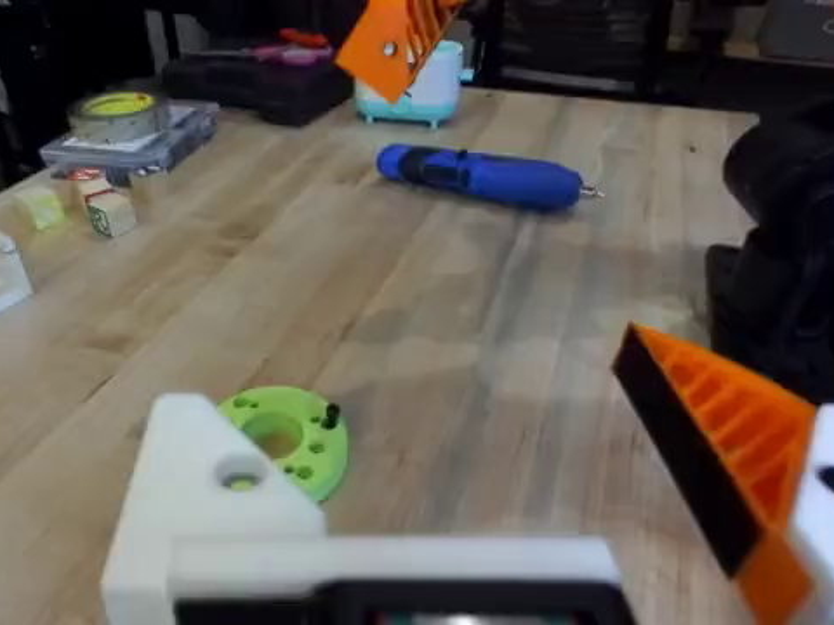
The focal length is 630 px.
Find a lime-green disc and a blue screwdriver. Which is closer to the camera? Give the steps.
Lime-green disc: at (284, 415), depth ~ 38.0 cm
Blue screwdriver: at (539, 184), depth ~ 59.0 cm
Depths: 38.0 < 59.0
Closer: lime-green disc
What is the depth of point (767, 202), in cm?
36.1
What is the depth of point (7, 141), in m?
2.608
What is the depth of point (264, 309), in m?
0.499
